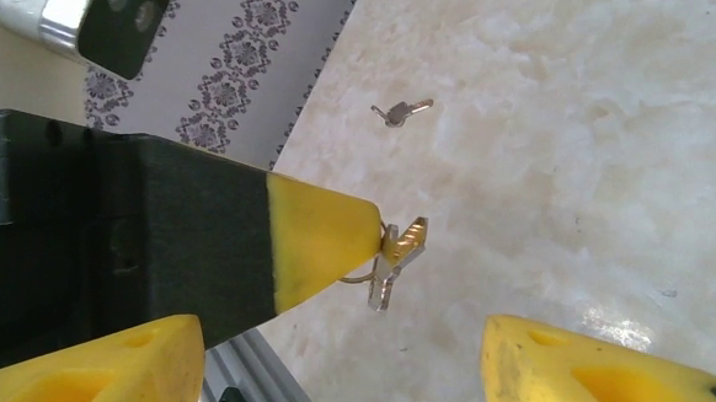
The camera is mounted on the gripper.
Which way is the key @ column 399, row 247 from the gripper, left or right? Answer in JSON.
=> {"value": "right"}
What's the forward offset of the key @ column 399, row 247 from the fingertips along the tool axis, in mm? Answer in JSON.
=> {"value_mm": 47}
